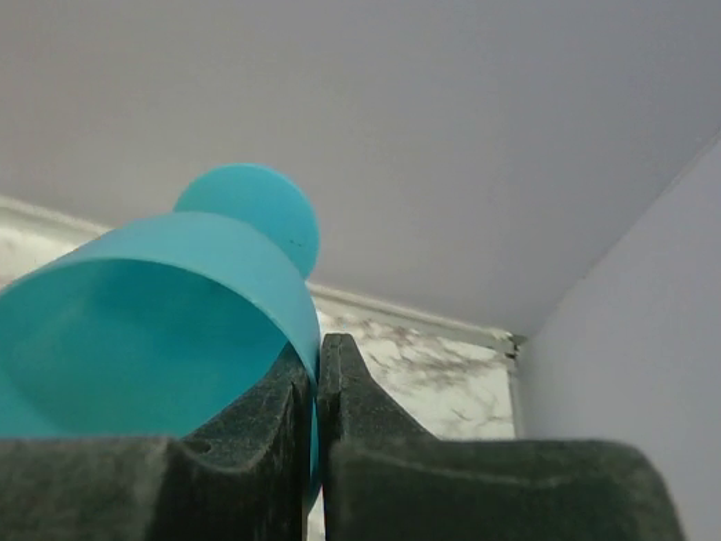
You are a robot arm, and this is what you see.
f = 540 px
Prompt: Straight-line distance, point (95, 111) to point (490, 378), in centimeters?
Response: 54.7

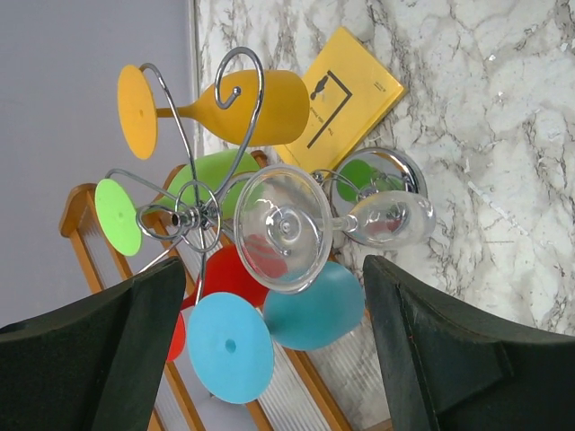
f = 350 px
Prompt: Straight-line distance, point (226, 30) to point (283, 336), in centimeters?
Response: 62.3

